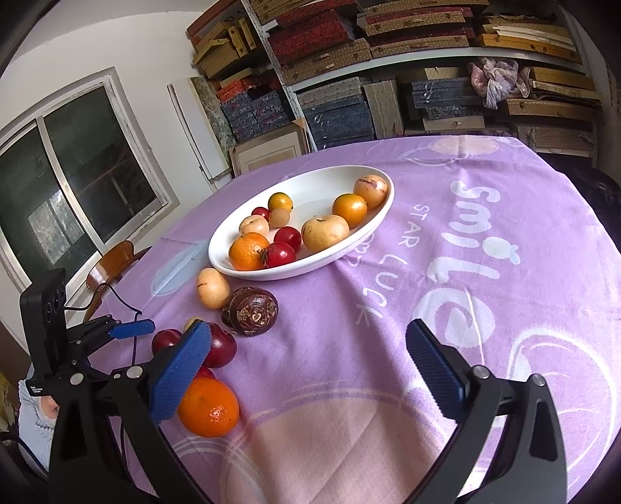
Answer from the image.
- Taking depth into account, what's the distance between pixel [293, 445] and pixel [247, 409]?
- roughly 48mm
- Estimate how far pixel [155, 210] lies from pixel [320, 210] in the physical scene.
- Straight line: 1482mm.
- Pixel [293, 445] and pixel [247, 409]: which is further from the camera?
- Pixel [247, 409].
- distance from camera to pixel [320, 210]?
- 342mm from the camera.
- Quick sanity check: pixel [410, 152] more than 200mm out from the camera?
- yes
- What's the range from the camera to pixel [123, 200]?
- That's 1183mm.
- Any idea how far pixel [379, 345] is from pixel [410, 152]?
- roughly 439mm
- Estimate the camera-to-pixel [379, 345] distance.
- Maybe 158mm.
